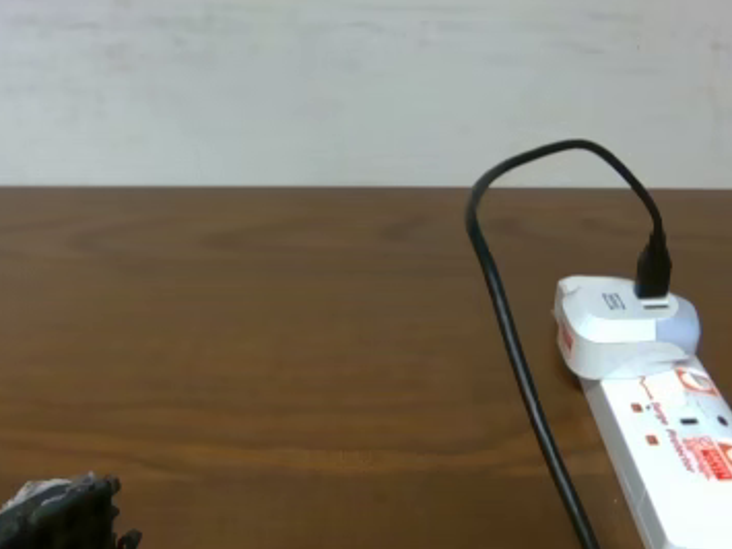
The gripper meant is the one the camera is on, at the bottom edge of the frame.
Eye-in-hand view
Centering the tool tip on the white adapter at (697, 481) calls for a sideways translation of 11.4 centimetres to the right.
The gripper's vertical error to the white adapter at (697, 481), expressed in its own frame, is 12.4 centimetres down.
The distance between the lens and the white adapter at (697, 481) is 28.9 centimetres.
